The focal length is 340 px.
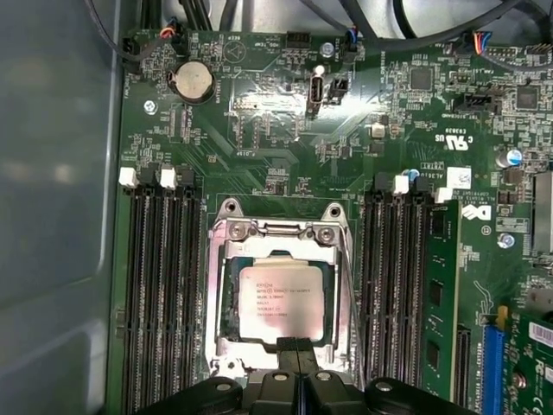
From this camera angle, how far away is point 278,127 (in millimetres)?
185

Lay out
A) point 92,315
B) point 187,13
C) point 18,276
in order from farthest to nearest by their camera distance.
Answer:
point 187,13 → point 92,315 → point 18,276

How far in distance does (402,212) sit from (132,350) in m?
0.161

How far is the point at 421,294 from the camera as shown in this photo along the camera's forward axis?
0.179m

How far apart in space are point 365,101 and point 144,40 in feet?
0.409

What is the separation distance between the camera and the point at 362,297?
0.181 meters

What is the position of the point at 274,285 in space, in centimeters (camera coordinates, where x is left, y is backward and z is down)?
(0.0, -17.5, 3.8)

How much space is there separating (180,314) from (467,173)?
0.172 metres

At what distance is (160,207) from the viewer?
0.593 ft

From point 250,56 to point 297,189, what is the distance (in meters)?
0.077

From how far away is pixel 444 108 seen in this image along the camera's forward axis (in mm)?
184

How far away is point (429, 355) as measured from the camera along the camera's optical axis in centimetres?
16.9

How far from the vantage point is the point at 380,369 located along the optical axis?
0.180 m

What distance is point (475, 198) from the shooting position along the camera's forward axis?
183 mm

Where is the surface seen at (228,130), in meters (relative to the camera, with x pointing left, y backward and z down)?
(0.025, -0.185, -0.043)

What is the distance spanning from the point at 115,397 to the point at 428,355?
6.52 inches

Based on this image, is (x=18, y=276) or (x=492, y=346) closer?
(x=18, y=276)

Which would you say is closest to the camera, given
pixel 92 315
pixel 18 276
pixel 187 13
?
pixel 18 276

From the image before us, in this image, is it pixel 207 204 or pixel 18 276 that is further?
pixel 207 204

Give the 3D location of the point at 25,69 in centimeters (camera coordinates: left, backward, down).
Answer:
(8.9, -12.1, -5.1)

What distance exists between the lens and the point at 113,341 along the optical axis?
0.601 ft

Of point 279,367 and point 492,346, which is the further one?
point 492,346

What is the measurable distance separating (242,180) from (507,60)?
0.520 ft
